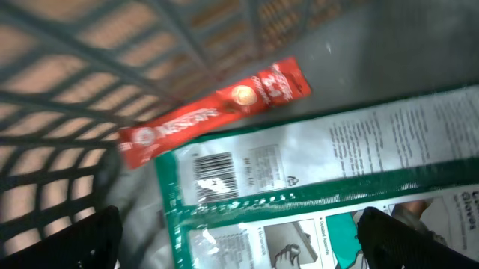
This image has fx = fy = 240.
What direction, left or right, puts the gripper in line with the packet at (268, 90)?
The side of the gripper that the packet at (268, 90) is on is the right.
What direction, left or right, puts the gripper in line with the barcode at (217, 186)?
The side of the gripper that the barcode at (217, 186) is on is the left.
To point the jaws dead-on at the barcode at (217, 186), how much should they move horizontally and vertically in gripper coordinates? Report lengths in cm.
In the gripper frame, pointing the fingers straight at the barcode at (217, 186) calls for a shift of 1.8 centimetres left and 5.2 centimetres down.
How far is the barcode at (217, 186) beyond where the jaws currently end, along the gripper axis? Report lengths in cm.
Along the gripper's pointing direction, the barcode at (217, 186) lies ahead of the fingertips by 8.7 centimetres.
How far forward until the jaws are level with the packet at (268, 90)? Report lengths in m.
Projected onto the approach axis, the distance from the fingertips to the packet at (268, 90) comes to 0.124 metres.
